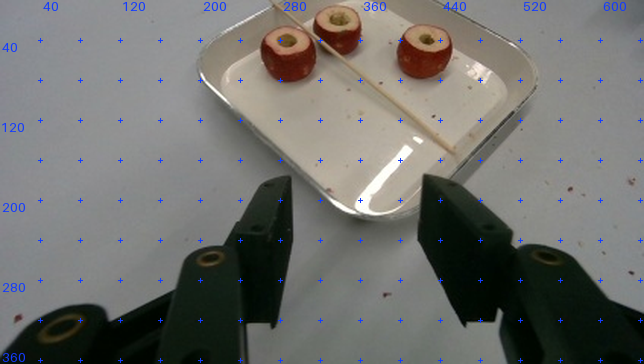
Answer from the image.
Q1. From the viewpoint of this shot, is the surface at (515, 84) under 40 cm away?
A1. yep

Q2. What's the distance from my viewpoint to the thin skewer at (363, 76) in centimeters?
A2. 19.6

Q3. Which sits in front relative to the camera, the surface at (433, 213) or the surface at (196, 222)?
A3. surface at (433, 213)

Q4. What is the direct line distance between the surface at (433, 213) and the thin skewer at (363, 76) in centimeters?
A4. 12.8

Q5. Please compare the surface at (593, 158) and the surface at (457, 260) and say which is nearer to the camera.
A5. surface at (457, 260)

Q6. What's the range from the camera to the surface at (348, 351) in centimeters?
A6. 12.8

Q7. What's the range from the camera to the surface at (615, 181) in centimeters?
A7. 16.9

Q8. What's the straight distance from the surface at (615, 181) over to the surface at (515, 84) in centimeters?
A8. 7.2

